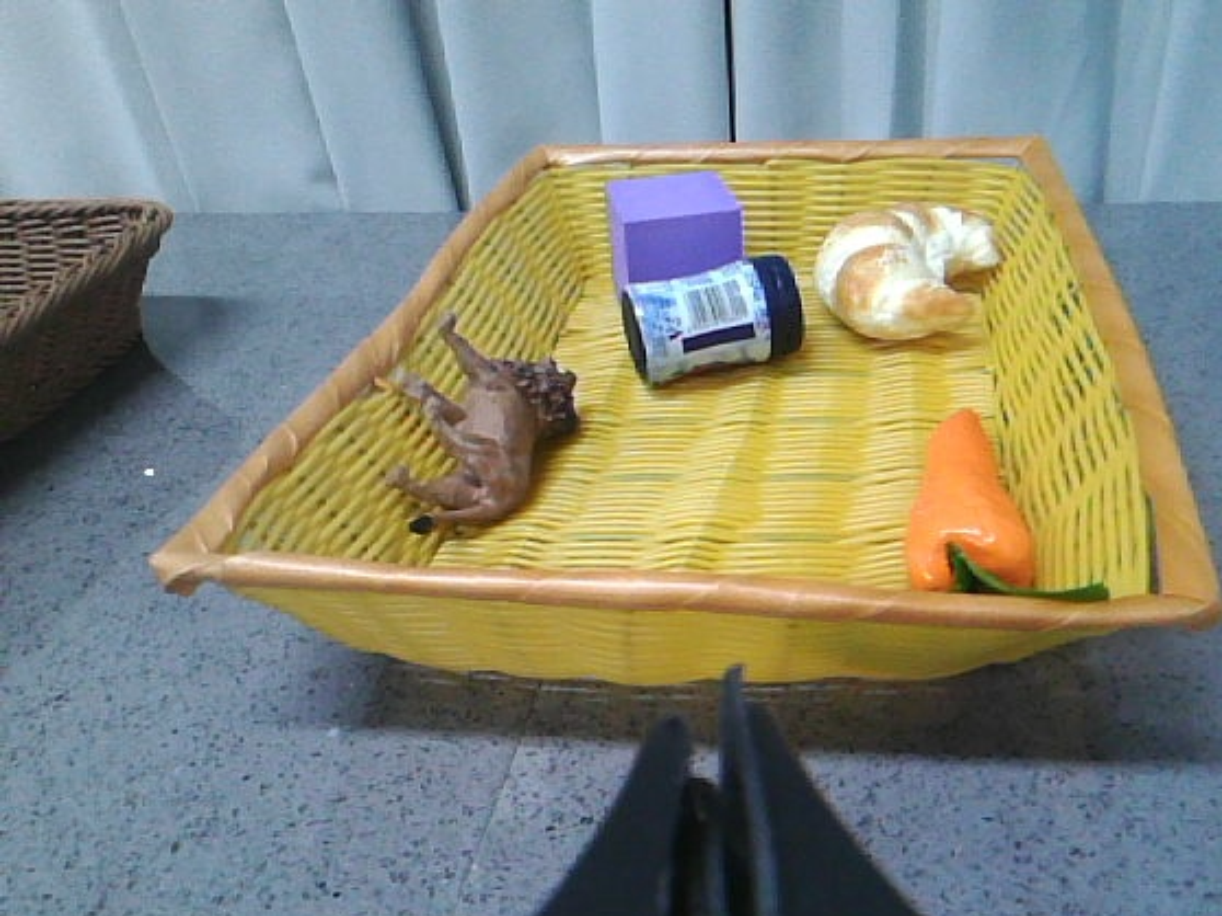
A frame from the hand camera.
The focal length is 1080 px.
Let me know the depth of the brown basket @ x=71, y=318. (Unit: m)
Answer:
I'd estimate 0.52m.
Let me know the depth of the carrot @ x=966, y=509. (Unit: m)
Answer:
I'd estimate 0.34m.
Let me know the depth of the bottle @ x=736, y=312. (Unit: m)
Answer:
I'd estimate 0.49m.
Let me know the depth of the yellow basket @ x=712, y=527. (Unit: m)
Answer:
I'd estimate 0.41m.
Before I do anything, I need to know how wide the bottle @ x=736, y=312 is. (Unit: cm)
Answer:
About 4cm, judging by the image.
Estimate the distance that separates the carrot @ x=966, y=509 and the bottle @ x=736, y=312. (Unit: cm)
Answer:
About 18cm apart.
